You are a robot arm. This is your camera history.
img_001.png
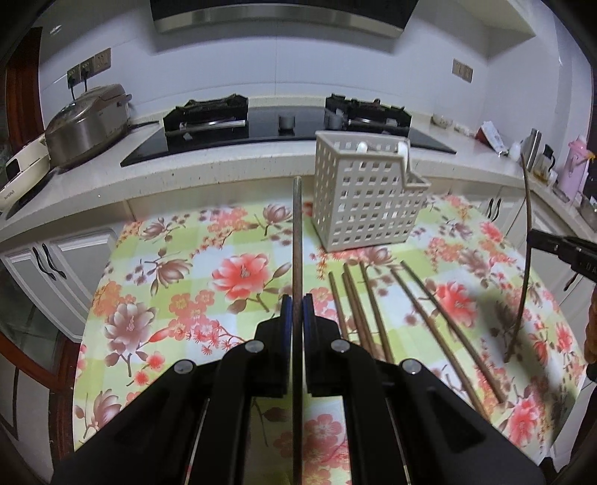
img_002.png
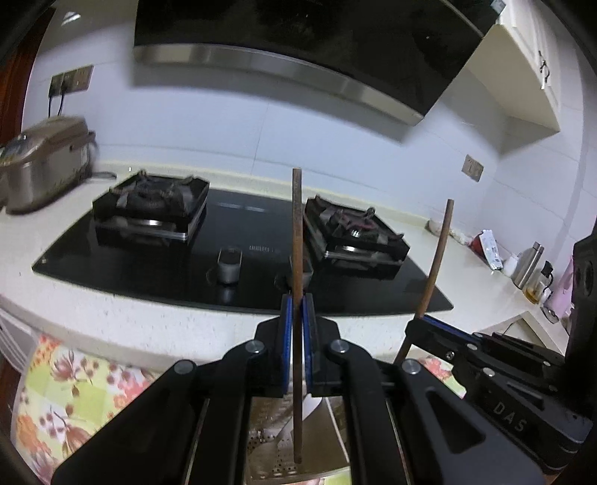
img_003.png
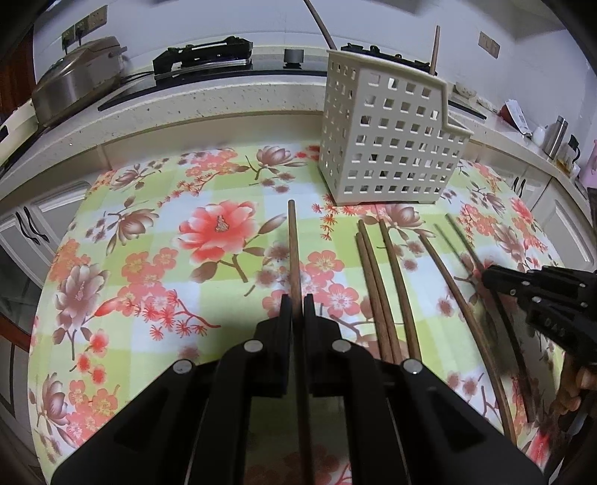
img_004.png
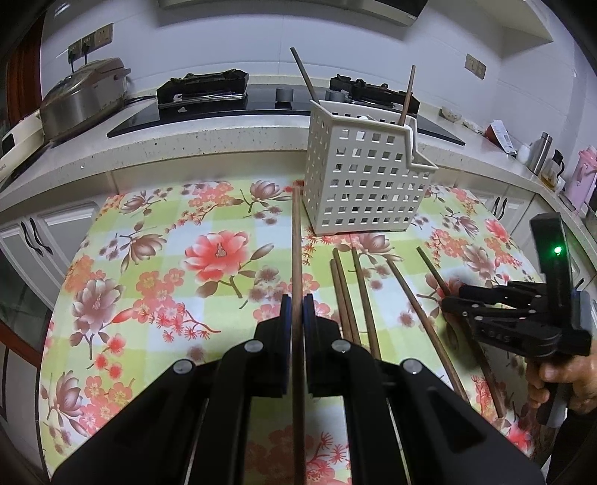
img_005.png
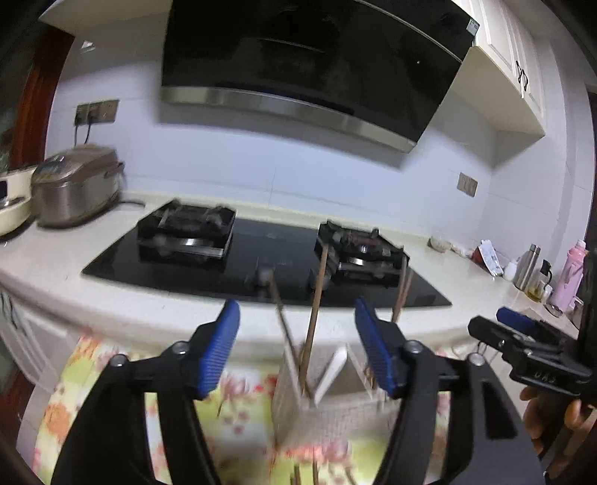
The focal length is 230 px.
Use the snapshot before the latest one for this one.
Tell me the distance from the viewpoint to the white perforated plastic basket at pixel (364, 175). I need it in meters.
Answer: Around 0.225 m
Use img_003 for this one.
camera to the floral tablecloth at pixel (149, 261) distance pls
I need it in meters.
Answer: Around 0.175 m
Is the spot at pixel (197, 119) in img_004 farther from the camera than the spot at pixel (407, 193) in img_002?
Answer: Nope
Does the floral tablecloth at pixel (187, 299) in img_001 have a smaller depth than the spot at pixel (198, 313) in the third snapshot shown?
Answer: Nope
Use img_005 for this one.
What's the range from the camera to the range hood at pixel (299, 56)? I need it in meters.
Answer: Around 0.488 m
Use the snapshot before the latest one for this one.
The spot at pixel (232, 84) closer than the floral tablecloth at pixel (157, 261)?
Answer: Nope
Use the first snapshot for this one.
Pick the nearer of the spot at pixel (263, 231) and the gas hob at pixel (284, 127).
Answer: The spot at pixel (263, 231)
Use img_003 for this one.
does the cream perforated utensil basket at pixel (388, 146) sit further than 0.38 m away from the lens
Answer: Nope
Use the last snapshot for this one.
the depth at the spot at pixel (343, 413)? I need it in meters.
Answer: Around 0.172 m
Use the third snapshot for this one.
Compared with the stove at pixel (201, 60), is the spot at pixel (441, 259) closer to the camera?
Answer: Yep
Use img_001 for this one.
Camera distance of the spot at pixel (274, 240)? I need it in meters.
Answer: Around 0.335 m
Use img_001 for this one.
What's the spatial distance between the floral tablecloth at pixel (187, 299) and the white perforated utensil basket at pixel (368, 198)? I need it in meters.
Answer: Around 0.250 m
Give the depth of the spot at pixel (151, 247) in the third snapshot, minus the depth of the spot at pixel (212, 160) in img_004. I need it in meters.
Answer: -0.151 m
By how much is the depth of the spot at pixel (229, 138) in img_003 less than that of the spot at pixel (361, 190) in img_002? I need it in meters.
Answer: 0.517 m
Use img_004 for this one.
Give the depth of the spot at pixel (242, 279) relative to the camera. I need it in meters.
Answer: Around 0.227 m
